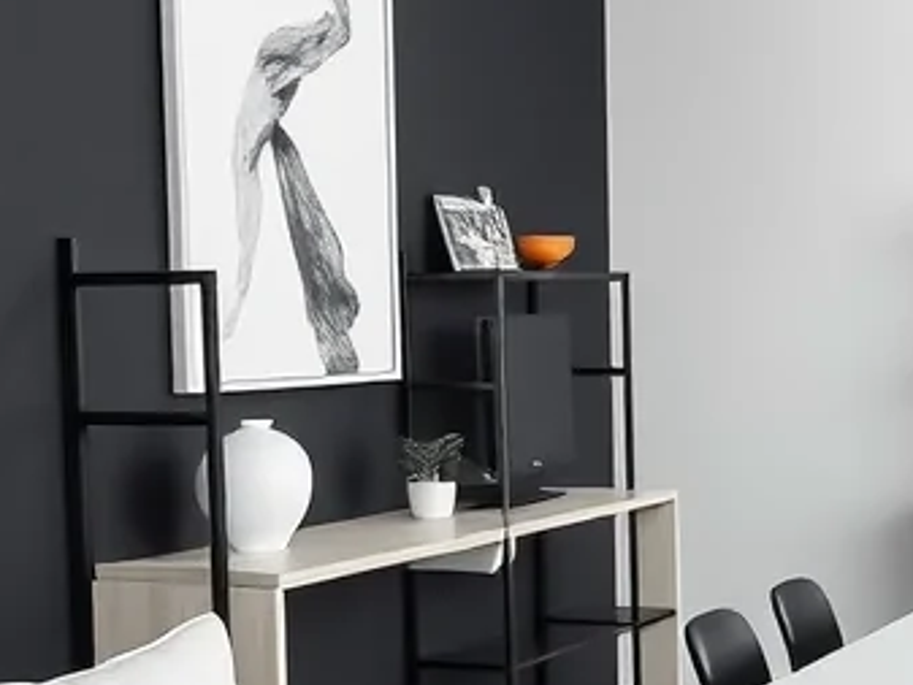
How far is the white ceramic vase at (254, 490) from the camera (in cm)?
504.3
